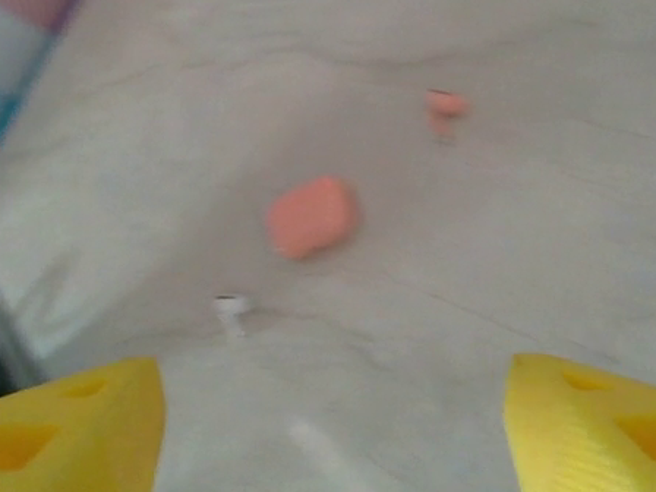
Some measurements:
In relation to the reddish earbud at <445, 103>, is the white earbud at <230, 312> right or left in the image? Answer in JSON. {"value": "left"}
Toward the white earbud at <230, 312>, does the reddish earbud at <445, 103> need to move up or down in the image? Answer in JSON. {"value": "down"}
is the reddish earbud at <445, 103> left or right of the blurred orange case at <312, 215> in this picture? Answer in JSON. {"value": "right"}
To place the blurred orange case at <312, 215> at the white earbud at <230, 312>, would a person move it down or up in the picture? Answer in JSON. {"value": "down"}
